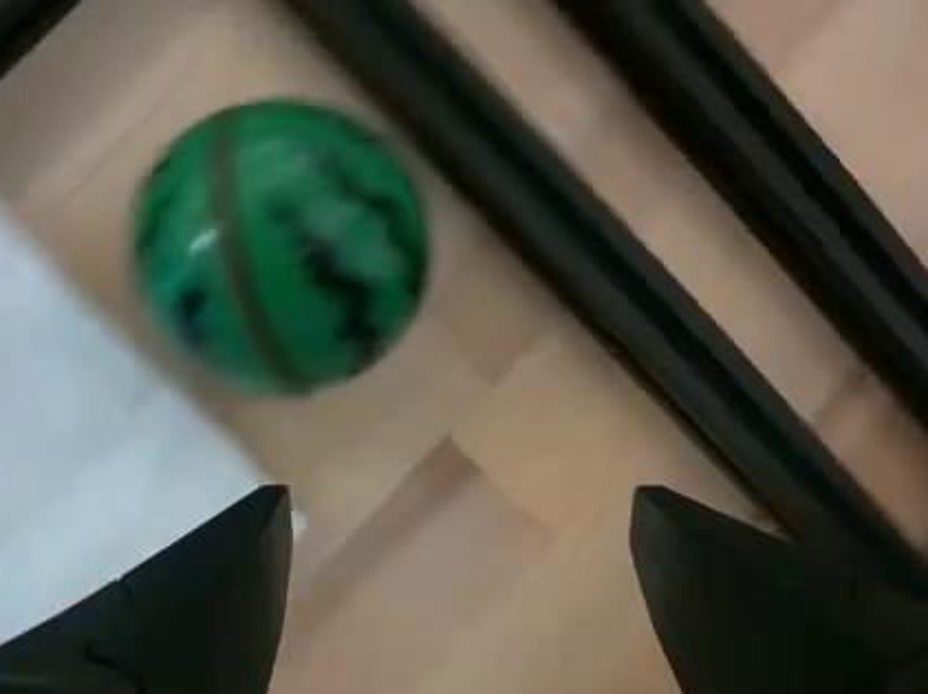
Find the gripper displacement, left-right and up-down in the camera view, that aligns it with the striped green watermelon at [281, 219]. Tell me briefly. Go 3.5 cm to the left and 3.9 cm up.
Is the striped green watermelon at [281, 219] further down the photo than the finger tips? No.
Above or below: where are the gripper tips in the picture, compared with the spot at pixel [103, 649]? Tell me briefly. The gripper tips appear above the spot at pixel [103, 649] in the picture.
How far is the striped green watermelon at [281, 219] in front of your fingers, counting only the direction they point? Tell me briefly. Something like 4.1 cm.
